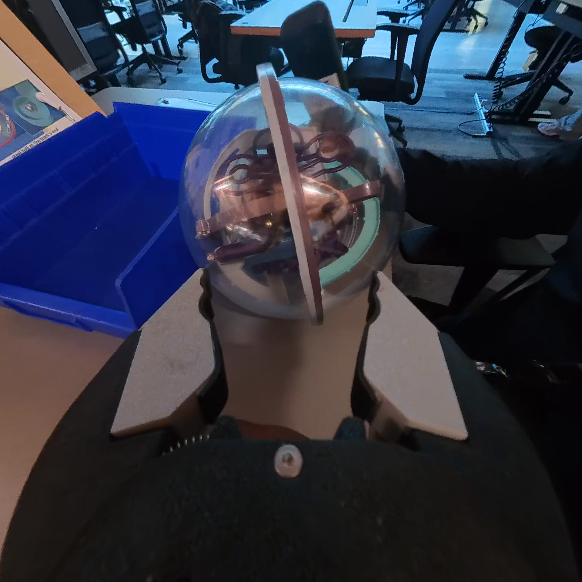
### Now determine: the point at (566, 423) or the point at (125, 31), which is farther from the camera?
the point at (125, 31)

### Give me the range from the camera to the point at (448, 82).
286.0 centimetres

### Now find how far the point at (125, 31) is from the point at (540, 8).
380.1 centimetres

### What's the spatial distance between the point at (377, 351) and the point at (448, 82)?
413.6 centimetres

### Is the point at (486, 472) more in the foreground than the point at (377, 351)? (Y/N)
Y

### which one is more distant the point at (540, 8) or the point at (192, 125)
the point at (540, 8)

